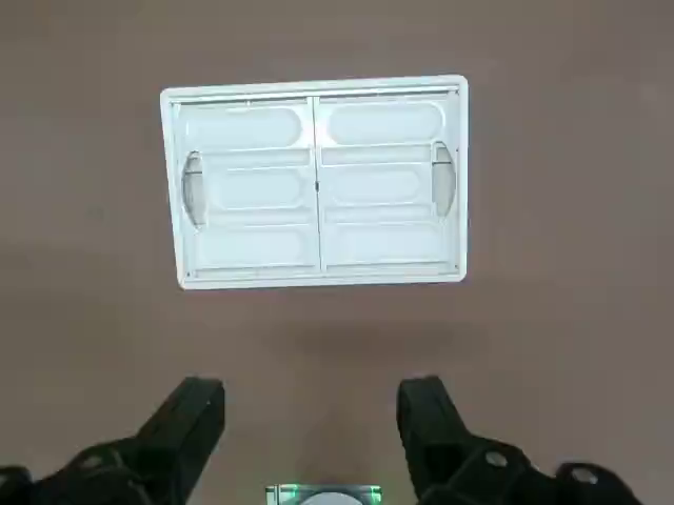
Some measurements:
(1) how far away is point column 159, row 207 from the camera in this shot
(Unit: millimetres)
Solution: That's 616mm.
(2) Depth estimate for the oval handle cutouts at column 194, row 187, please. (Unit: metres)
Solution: I'd estimate 0.589m.
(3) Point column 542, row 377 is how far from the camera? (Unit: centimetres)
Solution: About 62.9cm from the camera.
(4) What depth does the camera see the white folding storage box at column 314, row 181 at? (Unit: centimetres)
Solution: Looks like 57.6cm.
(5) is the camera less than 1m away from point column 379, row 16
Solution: yes
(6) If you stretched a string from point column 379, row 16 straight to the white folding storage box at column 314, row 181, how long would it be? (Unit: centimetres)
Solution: About 24.6cm.
